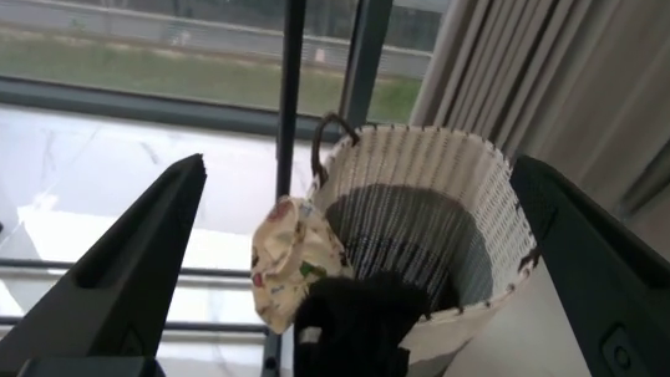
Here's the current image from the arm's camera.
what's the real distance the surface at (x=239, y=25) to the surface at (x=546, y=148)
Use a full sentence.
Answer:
Going straight from the surface at (x=239, y=25) to the surface at (x=546, y=148) covers 1.05 m.
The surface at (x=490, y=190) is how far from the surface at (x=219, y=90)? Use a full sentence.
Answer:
The distance separating the surface at (x=219, y=90) and the surface at (x=490, y=190) is roughly 1.00 m.
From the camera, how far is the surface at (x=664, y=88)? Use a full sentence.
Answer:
The depth of the surface at (x=664, y=88) is 1.15 m.
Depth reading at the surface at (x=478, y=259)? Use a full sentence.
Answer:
The camera's distance to the surface at (x=478, y=259) comes out to 0.83 m.
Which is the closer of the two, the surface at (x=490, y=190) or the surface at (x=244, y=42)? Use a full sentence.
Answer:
In this photo, of the surface at (x=490, y=190) and the surface at (x=244, y=42), the one closer to the camera is the surface at (x=490, y=190).
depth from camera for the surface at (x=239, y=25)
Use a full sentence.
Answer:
In this image, the depth of the surface at (x=239, y=25) is roughly 1.27 m.
